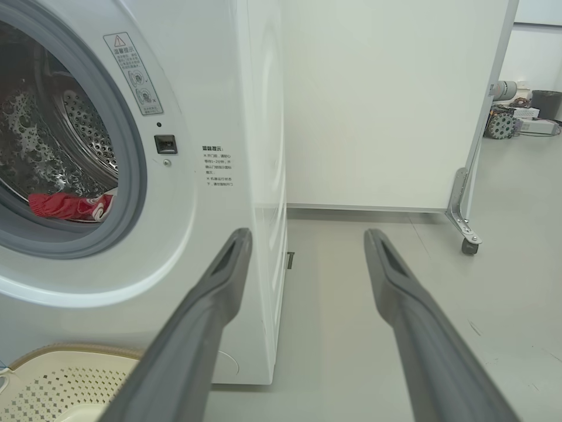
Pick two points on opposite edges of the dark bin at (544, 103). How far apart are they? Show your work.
Actual size ≈ 29.5 cm
Opposite edges: (530, 102), (559, 106)
Apparent size = √((559 - 530)² + (106 - 102)²) = 29 px
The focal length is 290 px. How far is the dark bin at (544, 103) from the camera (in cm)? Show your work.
Distance = focal length × actual size / apparent size = 290 × 29.5 / 29 = 295.0 cm
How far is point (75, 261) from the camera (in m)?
0.391
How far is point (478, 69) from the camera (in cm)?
78.4
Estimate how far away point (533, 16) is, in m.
2.642
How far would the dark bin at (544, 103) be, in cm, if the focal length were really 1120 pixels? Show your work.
Distance = focal length × actual size / apparent size = 1120 × 29.5 / 29 = 1139.3 cm
